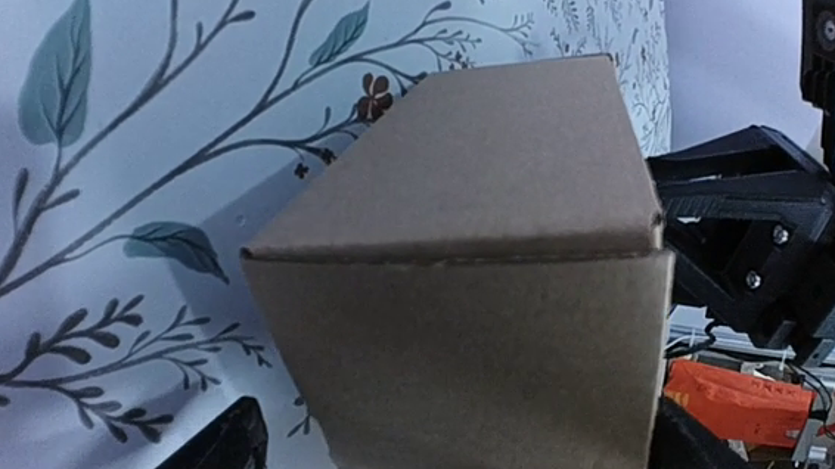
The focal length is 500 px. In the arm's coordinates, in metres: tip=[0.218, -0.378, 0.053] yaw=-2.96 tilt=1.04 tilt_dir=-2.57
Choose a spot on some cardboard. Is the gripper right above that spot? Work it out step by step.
Cardboard: at (462, 286)
Where the gripper would land: (454, 432)
Offset right in the picture ≈ -0.021 m
Offset up in the picture ≈ 0.041 m
Picture right, in the arm's axes = (cos(yaw), sin(yaw)) = (cos(-2.96), sin(-2.96)) = (-0.984, -0.181)
Picture up, in the arm's axes = (-sin(yaw), cos(yaw)) = (0.181, -0.984)
Move = offset right × picture right + offset up × picture up = -0.021 × (-0.984, -0.181) + 0.041 × (0.181, -0.984) = (0.028, -0.037) m
Target = tip + move = (0.218, -0.378) + (0.028, -0.037) = (0.246, -0.415) m
Length of the move = √(0.028² + (-0.037)²) = 0.046 m
Lined up (within 0.02 m)? 0.046 ≥ 0.02, so no
